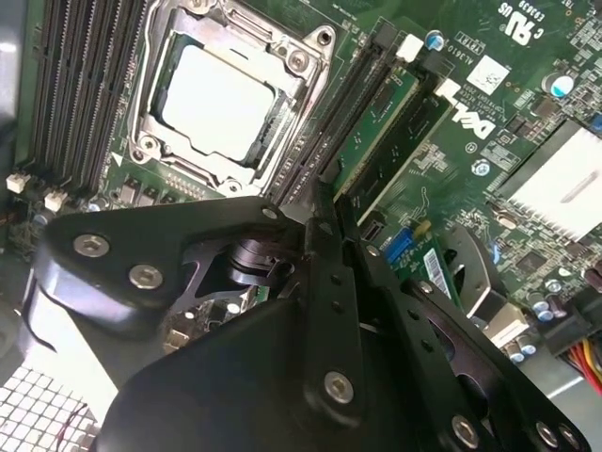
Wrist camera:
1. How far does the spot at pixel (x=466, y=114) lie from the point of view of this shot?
16.3 cm
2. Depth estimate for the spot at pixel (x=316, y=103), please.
16.6 cm
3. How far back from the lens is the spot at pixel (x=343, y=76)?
15.9 cm
